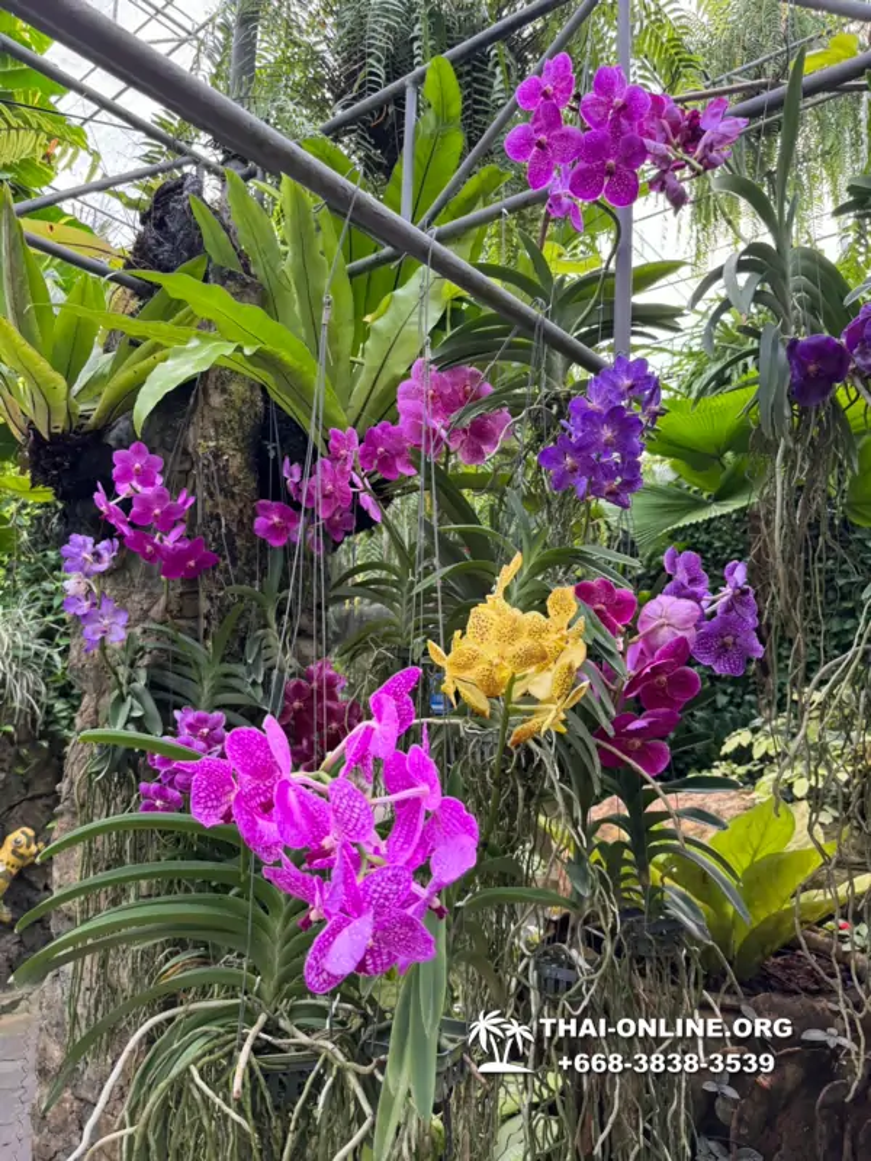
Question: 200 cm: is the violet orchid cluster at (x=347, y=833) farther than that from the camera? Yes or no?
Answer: No

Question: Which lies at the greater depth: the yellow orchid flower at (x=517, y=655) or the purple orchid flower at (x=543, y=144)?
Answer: The purple orchid flower

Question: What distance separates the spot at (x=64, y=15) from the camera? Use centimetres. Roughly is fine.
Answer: 94 cm

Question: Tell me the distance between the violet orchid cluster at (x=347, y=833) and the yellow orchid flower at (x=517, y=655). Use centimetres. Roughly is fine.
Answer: 30 cm

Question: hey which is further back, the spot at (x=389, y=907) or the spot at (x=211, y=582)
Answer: The spot at (x=211, y=582)

